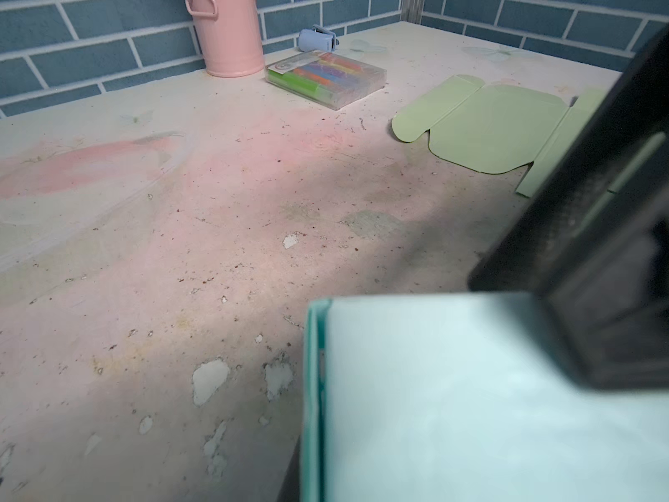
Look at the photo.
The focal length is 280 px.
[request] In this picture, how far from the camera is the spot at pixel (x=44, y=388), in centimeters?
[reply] From the viewpoint of this photo, the spot at pixel (x=44, y=388) is 13.6 cm away.
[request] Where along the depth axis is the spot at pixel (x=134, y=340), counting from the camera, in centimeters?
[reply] Along the camera's viewing axis, the spot at pixel (x=134, y=340) is 15.3 cm out.
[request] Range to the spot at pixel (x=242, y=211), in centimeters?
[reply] The spot at pixel (x=242, y=211) lies at roughly 23.0 cm from the camera.
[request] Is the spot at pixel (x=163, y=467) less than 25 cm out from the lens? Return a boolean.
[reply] true
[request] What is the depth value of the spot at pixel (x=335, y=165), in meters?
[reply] The distance between the lens and the spot at pixel (x=335, y=165) is 0.276 m.
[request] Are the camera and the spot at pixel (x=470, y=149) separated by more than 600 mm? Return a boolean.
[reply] false
